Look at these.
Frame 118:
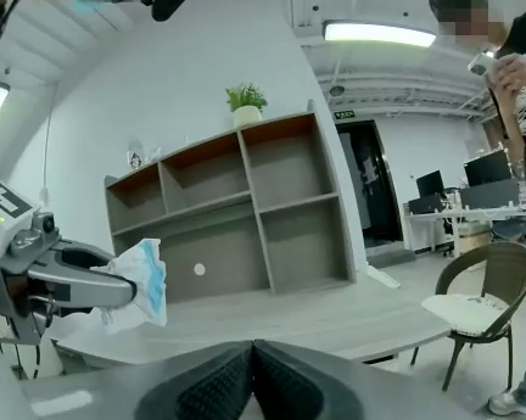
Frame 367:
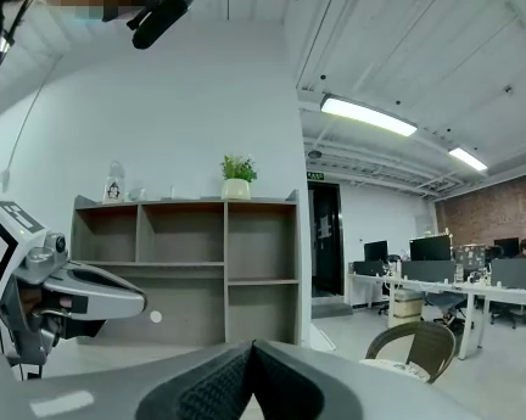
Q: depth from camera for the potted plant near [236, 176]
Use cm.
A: 65.1 cm
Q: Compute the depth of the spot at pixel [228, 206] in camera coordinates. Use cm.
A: 65.0 cm
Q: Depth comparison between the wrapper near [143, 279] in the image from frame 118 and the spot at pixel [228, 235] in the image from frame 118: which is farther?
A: the spot at pixel [228, 235] in the image from frame 118
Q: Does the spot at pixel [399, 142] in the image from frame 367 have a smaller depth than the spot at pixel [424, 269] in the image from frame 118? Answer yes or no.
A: no
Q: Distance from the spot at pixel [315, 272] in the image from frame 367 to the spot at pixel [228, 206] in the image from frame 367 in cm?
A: 396.5 cm
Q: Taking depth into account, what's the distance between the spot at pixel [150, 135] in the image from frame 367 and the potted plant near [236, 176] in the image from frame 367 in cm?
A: 49.4 cm
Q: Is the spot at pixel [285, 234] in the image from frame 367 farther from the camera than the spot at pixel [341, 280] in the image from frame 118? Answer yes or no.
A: yes
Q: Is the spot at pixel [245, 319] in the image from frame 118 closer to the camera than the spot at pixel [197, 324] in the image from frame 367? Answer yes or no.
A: yes
